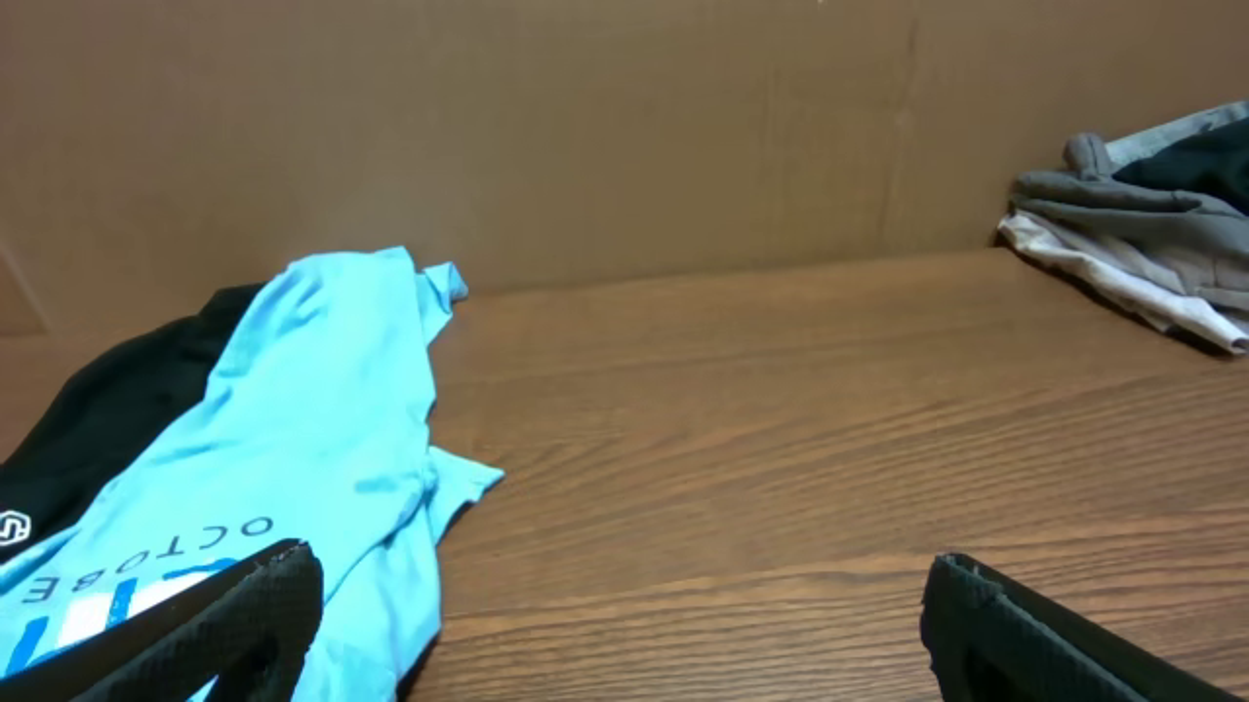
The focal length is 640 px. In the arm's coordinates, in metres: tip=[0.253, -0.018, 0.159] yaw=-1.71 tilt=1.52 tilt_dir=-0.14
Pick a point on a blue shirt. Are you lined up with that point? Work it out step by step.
Blue shirt: at (313, 449)
Going straight down, the gripper lands: below the picture
Offset right in the picture ≈ -0.194 m
Offset up in the picture ≈ 0.238 m
Picture right, in the arm's axes = (cos(yaw), sin(yaw)) = (cos(-1.71), sin(-1.71)) = (-0.139, -0.990)
Picture up, in the arm's axes = (-sin(yaw), cos(yaw)) = (0.990, -0.139)
Move = offset right * picture right + offset up * picture up = -0.194 * (-0.139, -0.990) + 0.238 * (0.990, -0.139) = (0.263, 0.159) m
Target = tip + move = (0.253, -0.018) + (0.263, 0.159) = (0.516, 0.141) m
Distance to move = sqrt(0.263^2 + 0.159^2) = 0.307 m
Lined up (within 0.02 m)? 0.307 >= 0.02, so no
